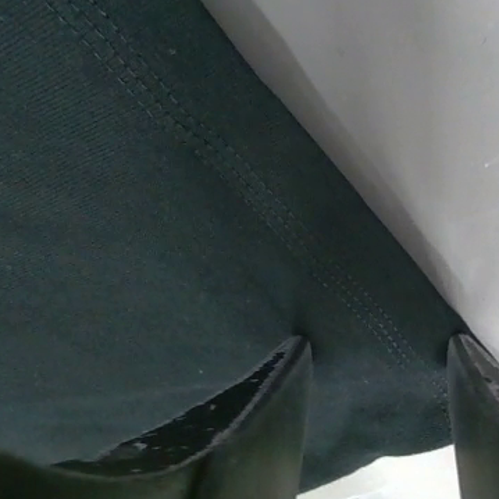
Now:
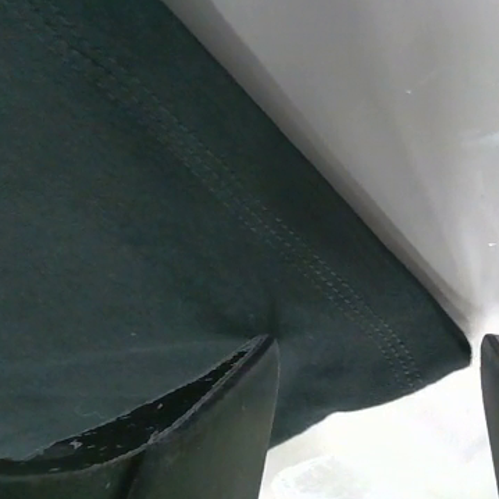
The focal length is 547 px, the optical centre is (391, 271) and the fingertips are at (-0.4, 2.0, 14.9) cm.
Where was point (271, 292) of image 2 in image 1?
[334, 340]
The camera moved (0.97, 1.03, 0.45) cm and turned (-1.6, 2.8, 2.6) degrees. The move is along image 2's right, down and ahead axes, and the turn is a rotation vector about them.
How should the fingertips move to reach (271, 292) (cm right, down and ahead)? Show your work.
In image 1: (334, 340)
Lens distortion: small
With the camera's turn undone = (334, 340) rotated by (1.6, -2.8, -2.6) degrees = (310, 328)
Parallax in x = 310 - 271 = 39 px
Pixels from centre = 310 - 391 = -81 px
Depth = (focal length × move right - pixels from centre × move ahead) / parallax = (547 × 0.97 - (-81) × 0.45) / 39 = (530.59 - (-36.45)) / 39 = 567.04 / 39 = 14.5 cm
Right of the camera = (x - centre x) × depth / focal length = (271 - 391) × 14.5 / 547 = -3.2 cm
Down from the camera = (y - centre y) × depth / focal length = (292 - 271) × 14.5 / 547 = 0.6 cm
Offset = (right, down, depth) - fingertips = (-3.2, 0.6, 14.5) - (-0.4, 2.0, 14.9) = (-2.8, -1.4, -0.4) cm
Between the fingers? maybe
